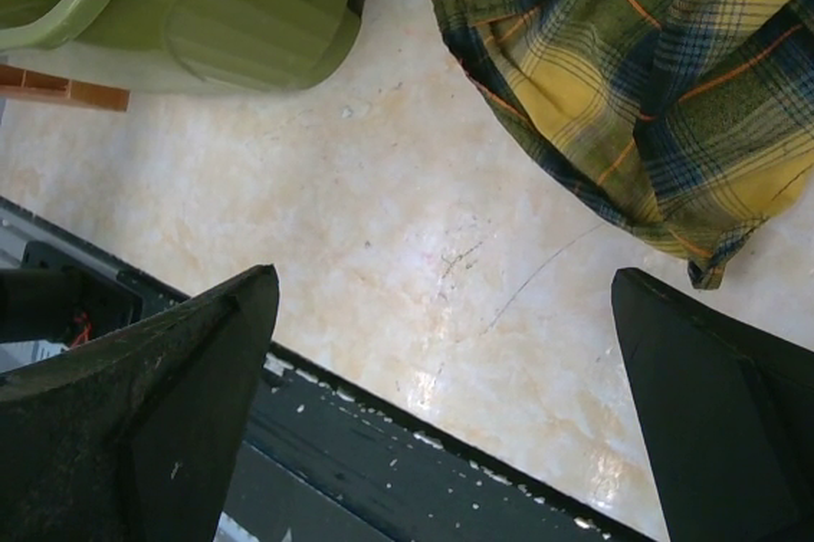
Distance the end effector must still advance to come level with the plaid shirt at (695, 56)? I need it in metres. Along the tool axis, the plaid shirt at (695, 56) sits beyond the tool tip by 0.096 m.
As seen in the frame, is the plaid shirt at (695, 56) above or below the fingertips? In the frame, the plaid shirt at (695, 56) is above the fingertips.
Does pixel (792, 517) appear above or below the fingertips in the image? Pixel (792, 517) appears below the fingertips in the image.
